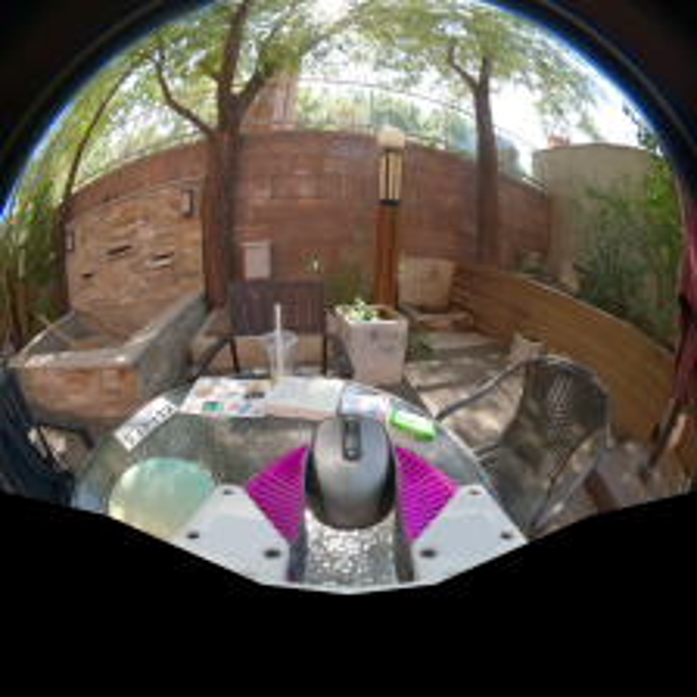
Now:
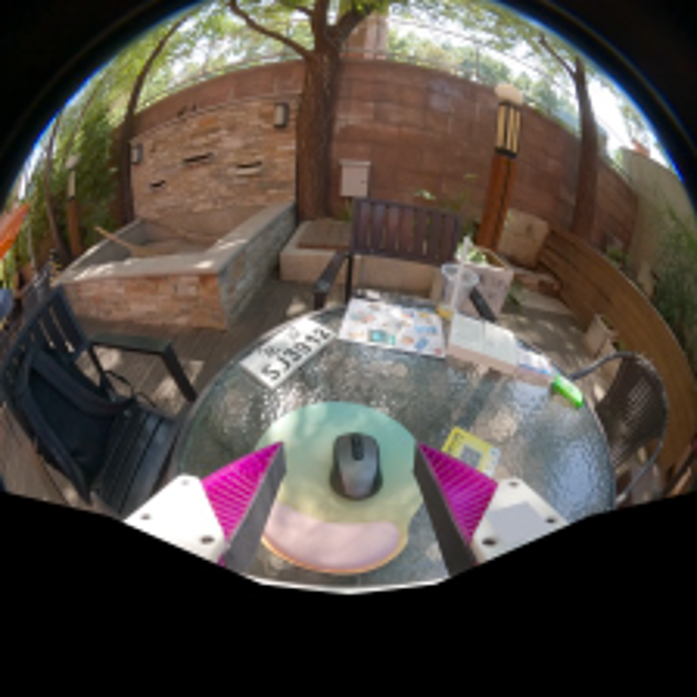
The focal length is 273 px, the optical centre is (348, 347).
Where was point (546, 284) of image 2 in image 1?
[459, 322]
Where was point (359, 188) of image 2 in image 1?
[262, 269]
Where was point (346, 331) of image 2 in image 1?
[187, 405]
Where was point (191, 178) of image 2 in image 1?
[114, 271]
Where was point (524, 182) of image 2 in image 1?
[422, 227]
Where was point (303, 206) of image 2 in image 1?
[212, 294]
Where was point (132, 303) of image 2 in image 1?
[70, 394]
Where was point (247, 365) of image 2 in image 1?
[117, 435]
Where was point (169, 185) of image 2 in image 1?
[96, 277]
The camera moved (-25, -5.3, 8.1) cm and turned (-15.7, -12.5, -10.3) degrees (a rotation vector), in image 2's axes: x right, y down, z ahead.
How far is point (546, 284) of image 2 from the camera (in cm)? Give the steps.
Same point in image 1: (459, 322)
Lens distortion: too large to triangulate
Estimated depth ≈ 256.5 cm
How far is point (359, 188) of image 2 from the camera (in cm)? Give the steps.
Same point in image 1: (262, 269)
Lens distortion: too large to triangulate
Estimated depth ≈ 271.9 cm
